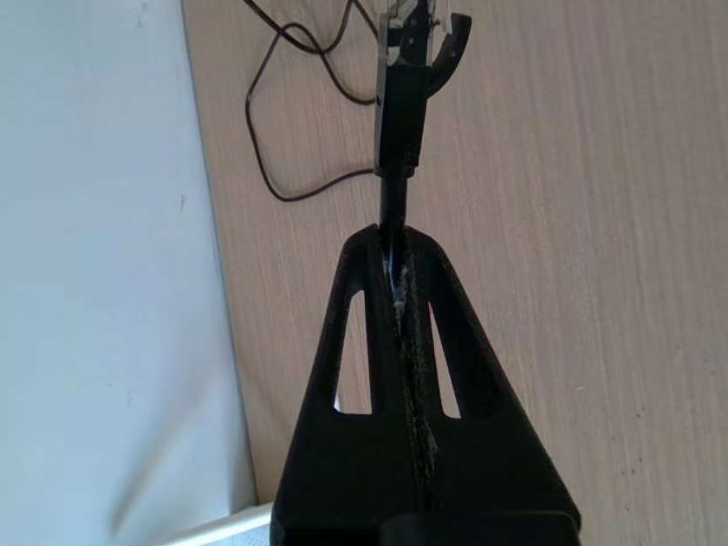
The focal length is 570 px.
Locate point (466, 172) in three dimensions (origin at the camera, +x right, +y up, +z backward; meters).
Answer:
(0.074, 0.074, -0.414)

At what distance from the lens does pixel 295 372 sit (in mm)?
530

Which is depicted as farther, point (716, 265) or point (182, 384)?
point (182, 384)

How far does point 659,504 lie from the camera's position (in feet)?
1.222

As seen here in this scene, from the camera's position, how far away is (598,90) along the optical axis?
0.360 metres

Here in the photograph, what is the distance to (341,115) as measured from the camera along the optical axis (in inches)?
18.19

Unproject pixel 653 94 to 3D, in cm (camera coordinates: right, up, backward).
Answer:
(17.4, 10.8, -34.4)

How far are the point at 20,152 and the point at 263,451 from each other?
35.0cm

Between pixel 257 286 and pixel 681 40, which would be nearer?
pixel 681 40

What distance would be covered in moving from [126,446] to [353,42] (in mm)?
375

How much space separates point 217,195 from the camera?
21.63 inches

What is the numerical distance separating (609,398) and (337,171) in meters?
0.267

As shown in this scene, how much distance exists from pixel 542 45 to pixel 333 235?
21.6 centimetres

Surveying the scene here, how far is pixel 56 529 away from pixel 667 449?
42.8 centimetres

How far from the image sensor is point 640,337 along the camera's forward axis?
1.200 ft

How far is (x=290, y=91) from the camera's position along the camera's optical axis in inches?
19.09

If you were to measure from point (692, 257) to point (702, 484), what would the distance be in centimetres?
14.2

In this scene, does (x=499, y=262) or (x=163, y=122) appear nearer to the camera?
(x=499, y=262)

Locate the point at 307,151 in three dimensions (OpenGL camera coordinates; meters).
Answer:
(-0.050, 0.106, -0.486)

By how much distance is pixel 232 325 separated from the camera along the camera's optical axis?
56.2 centimetres

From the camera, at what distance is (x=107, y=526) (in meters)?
0.439
